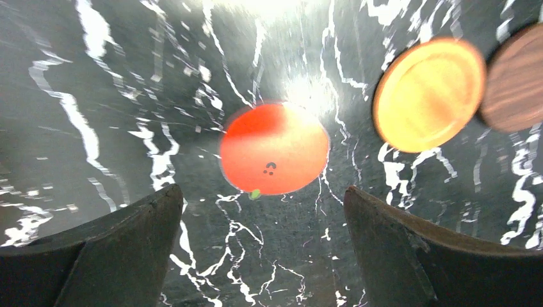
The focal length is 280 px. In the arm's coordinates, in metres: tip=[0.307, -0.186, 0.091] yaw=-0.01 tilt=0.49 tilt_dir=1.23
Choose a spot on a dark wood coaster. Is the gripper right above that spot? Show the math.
Dark wood coaster: pixel (511, 105)
Where the gripper would land: (247, 143)
Gap right in the picture ≈ 0.224 m
Gap up in the picture ≈ 0.023 m
Picture right, in the arm's axes = (cos(yaw), sin(yaw)) = (cos(-0.01), sin(-0.01)) = (1.000, -0.010)
Picture up, in the arm's axes = (-sin(yaw), cos(yaw)) = (0.010, 1.000)
Move = gap right · picture right + gap up · picture up = 0.224 · (1.000, -0.010) + 0.023 · (0.010, 1.000) = (0.224, 0.021) m
Target = tip + move = (0.307, -0.186) + (0.224, 0.021) = (0.531, -0.165) m
Length of the move = √(0.224² + 0.021²) = 0.225 m
Lined up (within 0.02 m)? 0.225 ≥ 0.02, so no
